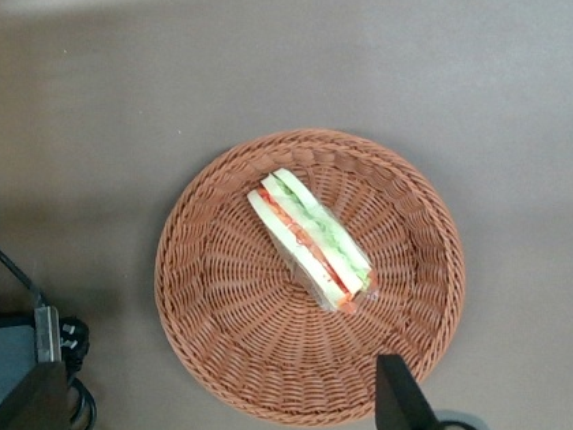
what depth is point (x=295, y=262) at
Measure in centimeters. 47.1 centimeters
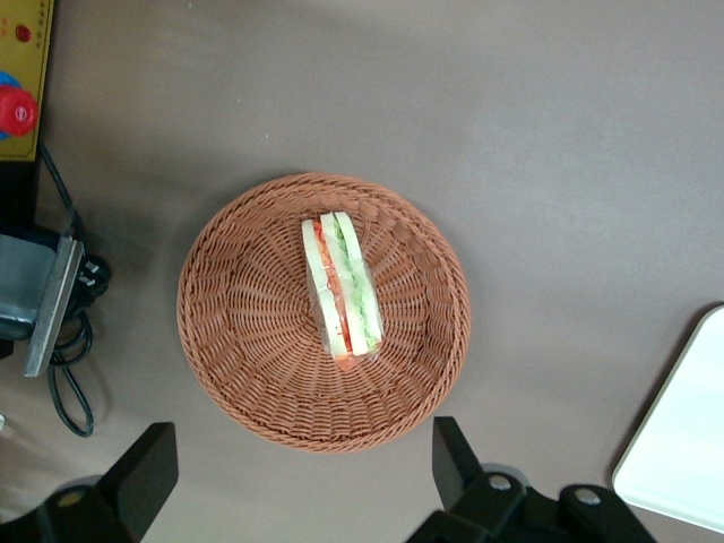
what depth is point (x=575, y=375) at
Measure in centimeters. 49.7 centimeters
